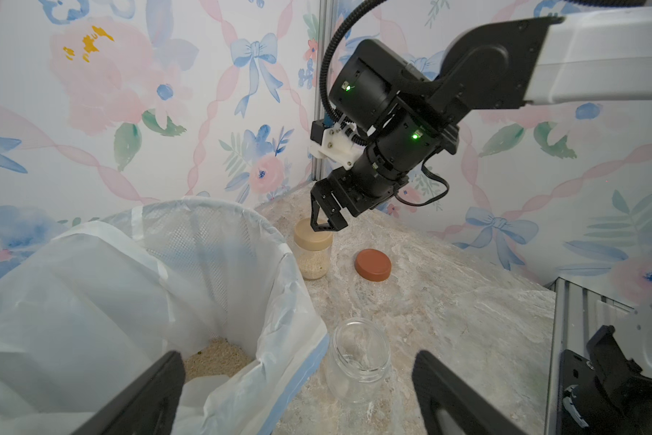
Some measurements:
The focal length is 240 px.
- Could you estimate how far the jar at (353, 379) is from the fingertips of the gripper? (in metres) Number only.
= 0.272
